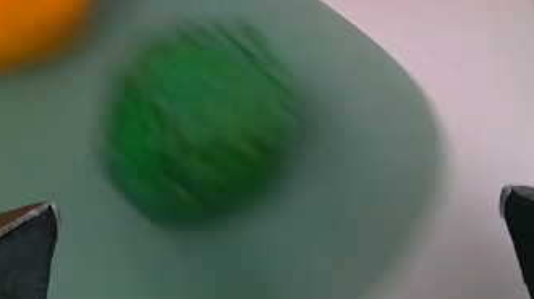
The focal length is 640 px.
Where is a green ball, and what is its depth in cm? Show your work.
Location: (204, 122)
Endpoints: (115, 186), (283, 63)
Span in the image = sqrt((283 - 115)^2 + (186 - 63)^2) = 208 px
Real span ≈ 5.8 cm
Distance = focal length * real span / span in the image = 640 * 5.8 / 208 = 17.8 cm
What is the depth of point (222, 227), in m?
0.20
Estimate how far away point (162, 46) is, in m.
0.18
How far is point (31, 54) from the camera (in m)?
0.21
